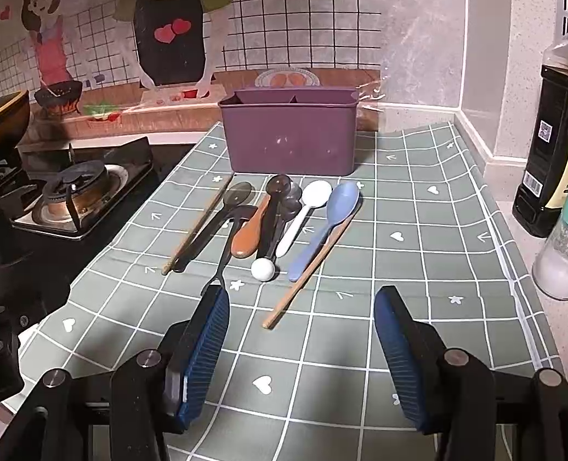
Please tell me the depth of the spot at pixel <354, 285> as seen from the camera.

300 millimeters.

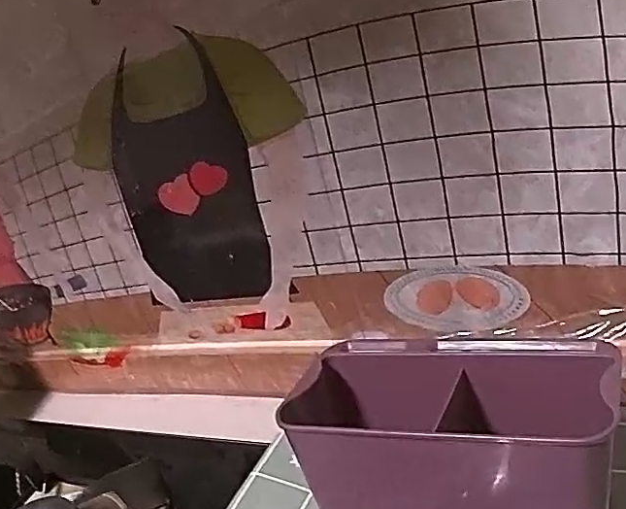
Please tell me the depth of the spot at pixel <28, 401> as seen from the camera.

780 millimeters.

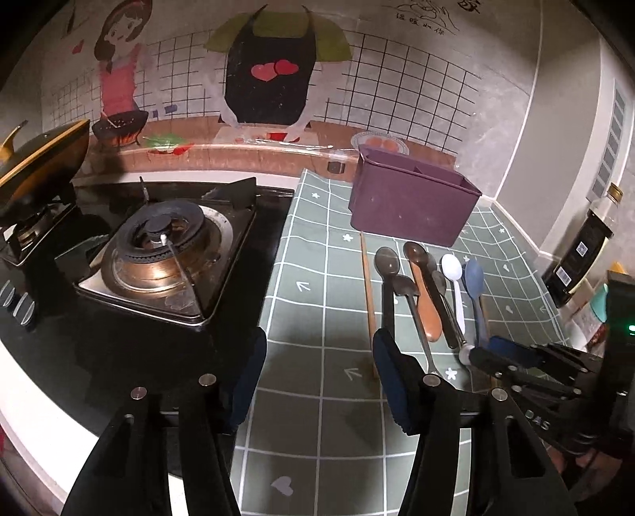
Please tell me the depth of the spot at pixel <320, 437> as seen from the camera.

145 millimeters.

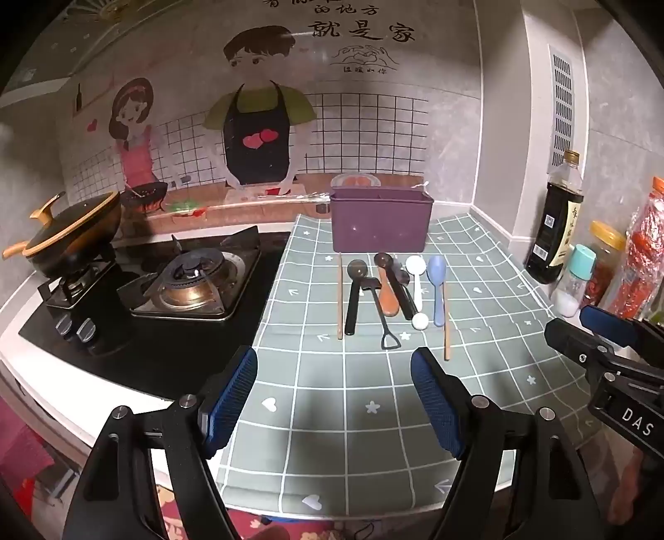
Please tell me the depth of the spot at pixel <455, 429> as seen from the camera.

61 millimeters.

